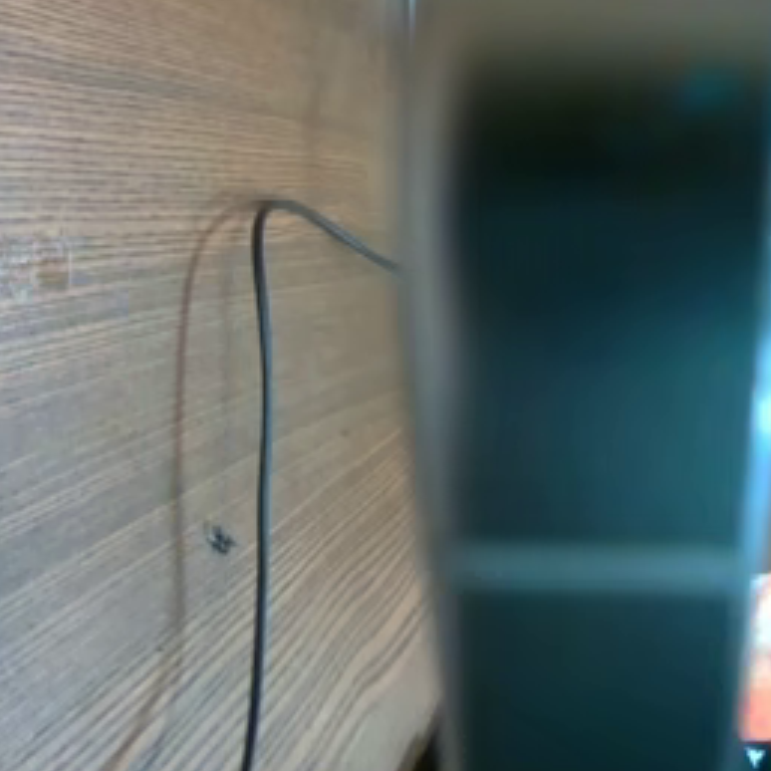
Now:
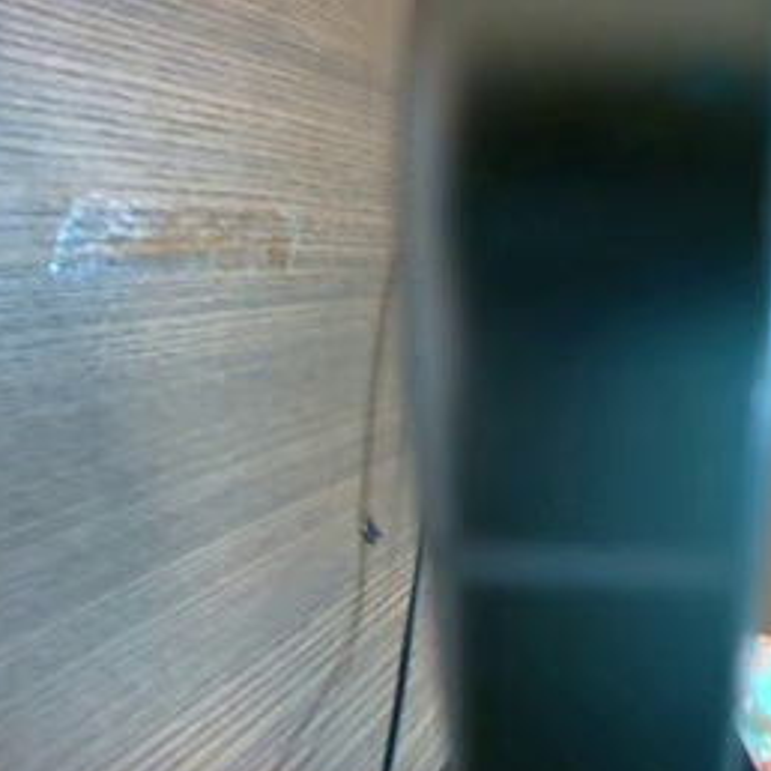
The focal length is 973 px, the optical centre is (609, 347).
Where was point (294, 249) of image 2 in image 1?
[71, 269]
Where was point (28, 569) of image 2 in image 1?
out of view
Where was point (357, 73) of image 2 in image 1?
[113, 75]
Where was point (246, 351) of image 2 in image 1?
[31, 382]
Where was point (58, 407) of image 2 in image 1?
out of view
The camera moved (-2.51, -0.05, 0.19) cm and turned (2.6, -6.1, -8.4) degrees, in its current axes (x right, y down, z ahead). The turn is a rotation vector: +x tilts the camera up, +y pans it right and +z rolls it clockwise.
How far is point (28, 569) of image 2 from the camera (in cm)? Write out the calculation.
Same point in image 1: out of view, so can't triangulate
Estimated depth ≈ 19.8 cm
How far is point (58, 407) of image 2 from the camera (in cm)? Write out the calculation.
Same point in image 1: out of view, so can't triangulate
Estimated depth ≈ 20.0 cm
